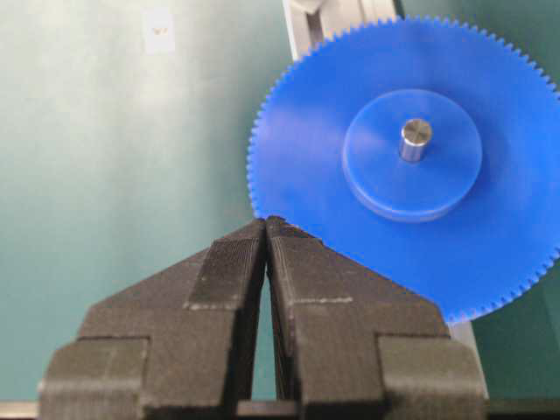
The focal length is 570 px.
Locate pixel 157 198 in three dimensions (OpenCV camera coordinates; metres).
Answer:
(-0.068, -0.011, 0.323)

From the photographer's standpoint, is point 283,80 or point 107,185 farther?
point 107,185

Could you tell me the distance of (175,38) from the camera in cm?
35.2

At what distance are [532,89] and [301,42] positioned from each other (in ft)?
0.389

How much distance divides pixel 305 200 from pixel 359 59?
0.074m

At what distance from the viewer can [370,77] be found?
269 mm

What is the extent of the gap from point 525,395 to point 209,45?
25.9cm

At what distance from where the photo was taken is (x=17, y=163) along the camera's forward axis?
0.341 meters

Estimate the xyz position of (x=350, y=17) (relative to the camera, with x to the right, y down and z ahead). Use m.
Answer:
(0.040, -0.111, 0.315)

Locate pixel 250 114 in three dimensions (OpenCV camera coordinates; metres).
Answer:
(-0.016, -0.060, 0.331)

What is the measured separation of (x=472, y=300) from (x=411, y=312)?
6.61 inches

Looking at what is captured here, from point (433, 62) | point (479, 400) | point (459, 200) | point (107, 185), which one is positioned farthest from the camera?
point (107, 185)

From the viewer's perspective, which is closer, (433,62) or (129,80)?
(433,62)

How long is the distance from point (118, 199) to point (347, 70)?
0.487 feet

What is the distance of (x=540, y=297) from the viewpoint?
0.282 metres

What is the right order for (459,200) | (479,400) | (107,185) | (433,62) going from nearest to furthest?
(479,400) < (459,200) < (433,62) < (107,185)

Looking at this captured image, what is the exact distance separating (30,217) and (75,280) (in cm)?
4.9

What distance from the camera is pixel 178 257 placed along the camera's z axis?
31.1cm

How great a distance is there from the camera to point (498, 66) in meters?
0.263

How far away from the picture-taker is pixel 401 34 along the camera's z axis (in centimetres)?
27.3

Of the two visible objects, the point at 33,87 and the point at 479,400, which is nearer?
the point at 479,400

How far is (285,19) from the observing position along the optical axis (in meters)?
0.346

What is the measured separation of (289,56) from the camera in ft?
1.110
